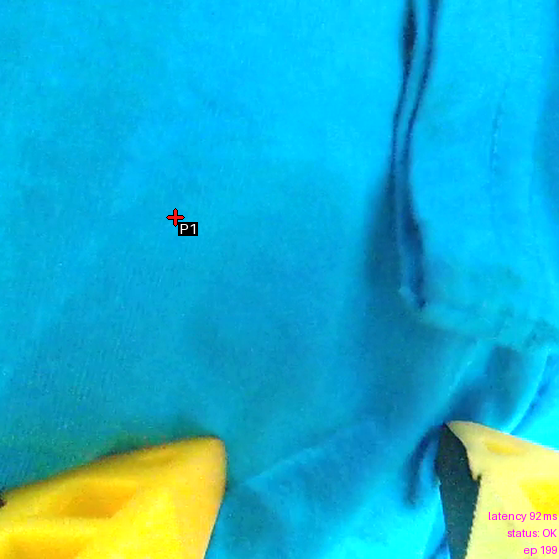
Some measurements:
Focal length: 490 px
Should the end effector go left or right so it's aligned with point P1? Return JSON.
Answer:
{"result": "left"}
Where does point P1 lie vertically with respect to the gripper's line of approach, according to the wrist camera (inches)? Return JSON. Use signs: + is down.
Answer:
{"down_in": -1.9}
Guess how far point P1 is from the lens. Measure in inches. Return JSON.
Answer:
{"result_in": 2.7}
